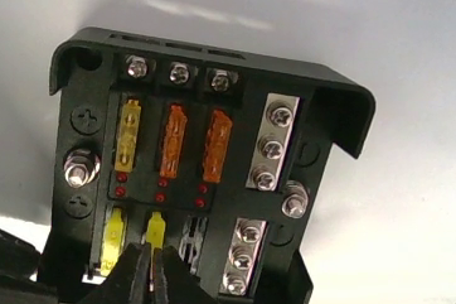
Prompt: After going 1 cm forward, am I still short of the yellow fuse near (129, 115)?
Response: Yes.

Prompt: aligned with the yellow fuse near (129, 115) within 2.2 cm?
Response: No.

